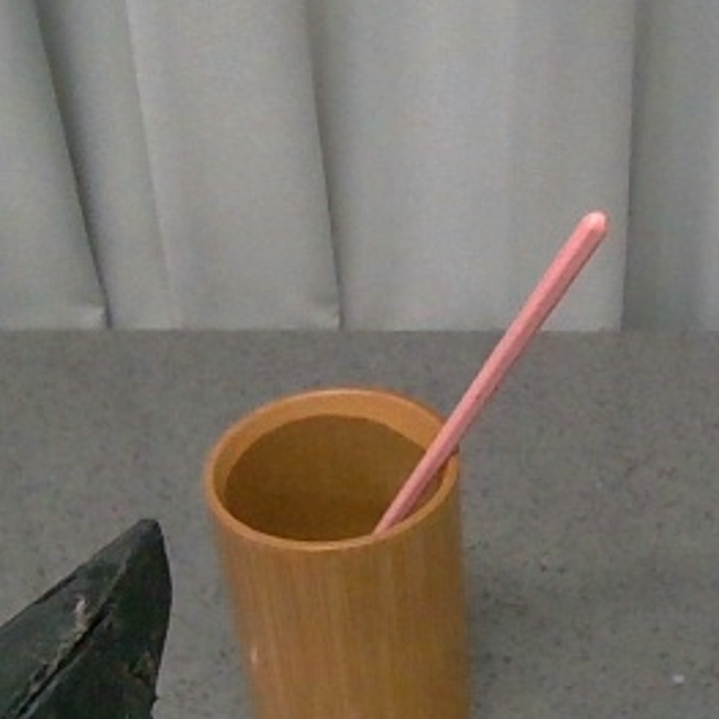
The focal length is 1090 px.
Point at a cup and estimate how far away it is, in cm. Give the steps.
Location: (348, 613)
Opposite edges: (233, 607), (463, 596)
Span in the image = sqrt((463 - 233)**2 + (607 - 596)**2) = 230 px
True span ~ 7.4 cm
Distance from the camera = focal length * true span / span in the image = 1090 * 7.4 / 230 = 35.1 cm
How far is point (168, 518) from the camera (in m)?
0.510
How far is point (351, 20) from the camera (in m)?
0.573
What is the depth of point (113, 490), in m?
0.527
